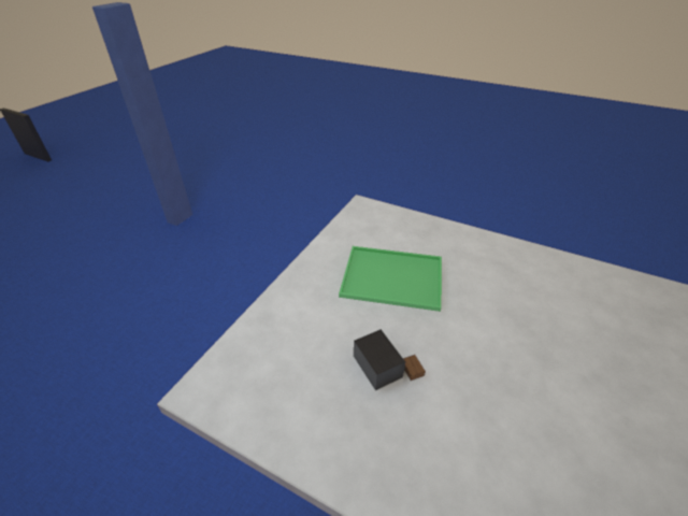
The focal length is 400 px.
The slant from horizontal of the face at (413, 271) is 0°.
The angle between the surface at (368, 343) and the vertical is 90°.
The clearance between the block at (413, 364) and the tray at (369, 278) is 4.7 inches.
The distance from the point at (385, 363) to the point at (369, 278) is 9.5 inches.
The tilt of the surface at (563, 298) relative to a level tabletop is 0°.
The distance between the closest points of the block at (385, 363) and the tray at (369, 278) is 3.9 inches.
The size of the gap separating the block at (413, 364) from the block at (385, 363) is 0.3 inches.
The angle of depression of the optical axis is 40°.
